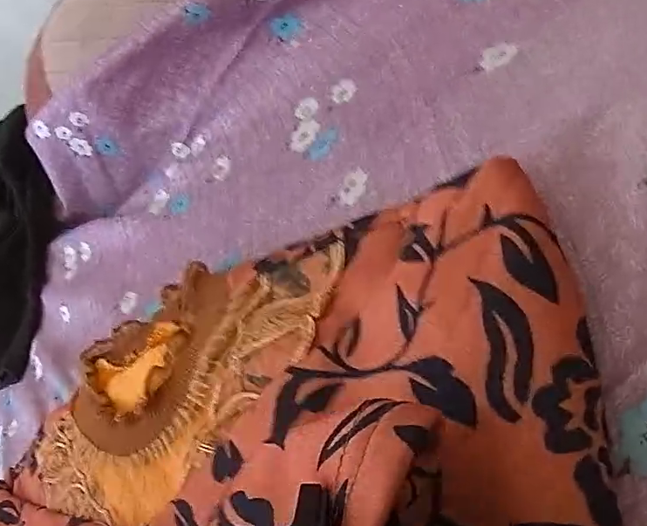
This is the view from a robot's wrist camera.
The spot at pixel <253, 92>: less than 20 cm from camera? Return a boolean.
False
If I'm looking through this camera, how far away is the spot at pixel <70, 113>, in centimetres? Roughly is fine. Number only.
46
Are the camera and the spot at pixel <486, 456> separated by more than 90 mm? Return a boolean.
True
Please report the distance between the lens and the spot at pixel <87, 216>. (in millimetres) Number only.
542
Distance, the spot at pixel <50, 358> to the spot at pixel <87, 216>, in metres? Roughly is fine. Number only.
0.17
